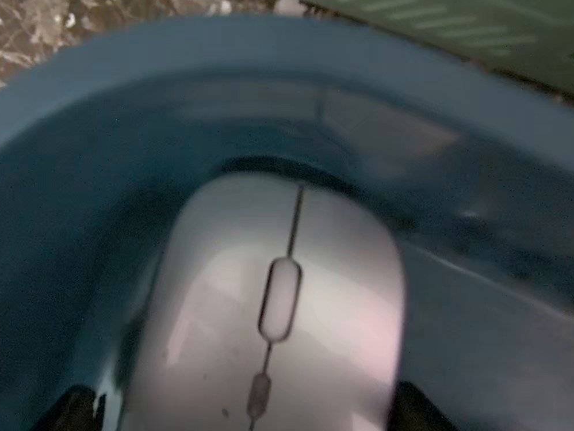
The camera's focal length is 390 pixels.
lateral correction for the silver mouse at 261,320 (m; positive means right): +0.005
